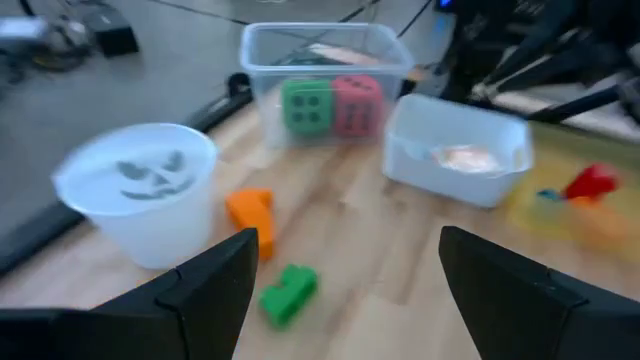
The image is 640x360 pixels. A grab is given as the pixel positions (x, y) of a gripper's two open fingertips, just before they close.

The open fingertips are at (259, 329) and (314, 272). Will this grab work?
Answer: Yes

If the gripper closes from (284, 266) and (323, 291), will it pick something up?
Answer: Yes

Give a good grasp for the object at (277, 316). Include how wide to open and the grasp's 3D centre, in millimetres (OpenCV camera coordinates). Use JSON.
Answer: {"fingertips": [[268, 283], [307, 313]], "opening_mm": 56, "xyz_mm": [-38, 125, 351]}

